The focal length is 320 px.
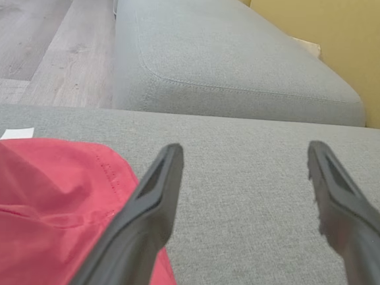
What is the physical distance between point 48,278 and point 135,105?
17.97 inches

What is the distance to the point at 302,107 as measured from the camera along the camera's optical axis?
2.162 ft

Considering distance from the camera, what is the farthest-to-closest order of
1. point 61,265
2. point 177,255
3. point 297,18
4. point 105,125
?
point 297,18, point 105,125, point 177,255, point 61,265

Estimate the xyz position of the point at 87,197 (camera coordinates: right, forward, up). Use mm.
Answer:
(-74, 253, -40)

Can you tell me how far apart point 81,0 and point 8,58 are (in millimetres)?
1104

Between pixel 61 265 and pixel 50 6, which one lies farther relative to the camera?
pixel 50 6

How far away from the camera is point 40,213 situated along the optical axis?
21.9 centimetres

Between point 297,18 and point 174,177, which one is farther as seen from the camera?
point 297,18

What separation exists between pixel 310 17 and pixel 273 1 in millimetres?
330

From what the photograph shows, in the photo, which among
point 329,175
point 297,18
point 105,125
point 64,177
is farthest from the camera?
point 297,18

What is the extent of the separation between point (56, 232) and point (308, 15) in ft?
3.605

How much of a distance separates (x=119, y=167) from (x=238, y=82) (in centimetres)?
41.3

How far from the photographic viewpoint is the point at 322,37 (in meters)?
0.970

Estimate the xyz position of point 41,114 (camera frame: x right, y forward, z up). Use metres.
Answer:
(-0.154, 0.366, 0.030)

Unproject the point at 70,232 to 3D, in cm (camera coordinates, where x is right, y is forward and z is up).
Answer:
(-7.3, 21.6, -5.5)

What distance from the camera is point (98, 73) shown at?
51.70 inches

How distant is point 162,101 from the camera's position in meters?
0.597

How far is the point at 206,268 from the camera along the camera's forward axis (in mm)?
219

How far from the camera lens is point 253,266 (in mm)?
225

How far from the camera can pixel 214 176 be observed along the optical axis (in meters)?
0.301

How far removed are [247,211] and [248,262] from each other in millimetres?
50

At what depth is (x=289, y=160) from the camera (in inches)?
13.65
